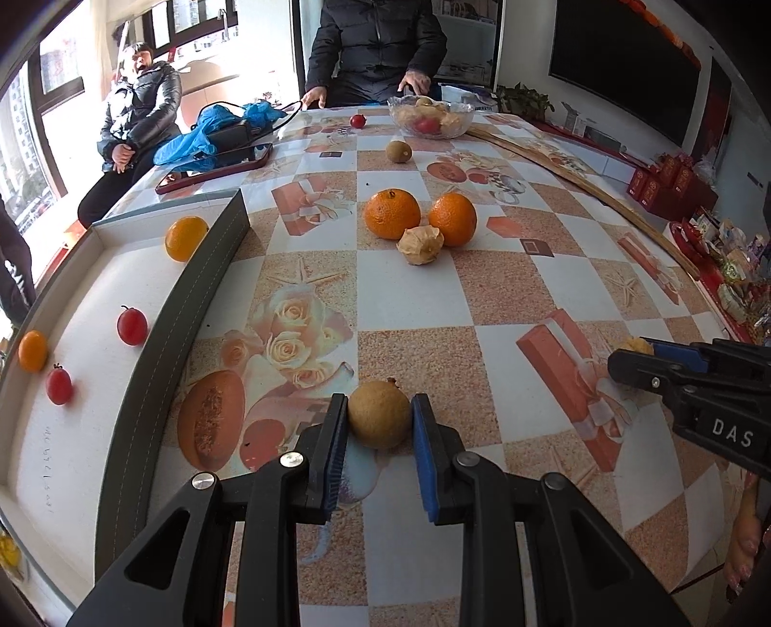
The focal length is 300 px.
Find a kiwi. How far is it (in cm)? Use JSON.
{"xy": [378, 408], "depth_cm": 10.5}
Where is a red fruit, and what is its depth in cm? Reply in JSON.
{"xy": [132, 323], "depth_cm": 13.3}
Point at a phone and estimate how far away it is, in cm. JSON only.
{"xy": [188, 172], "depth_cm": 29.1}
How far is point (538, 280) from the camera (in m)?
0.180
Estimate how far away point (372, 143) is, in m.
0.323
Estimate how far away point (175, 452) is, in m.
0.111
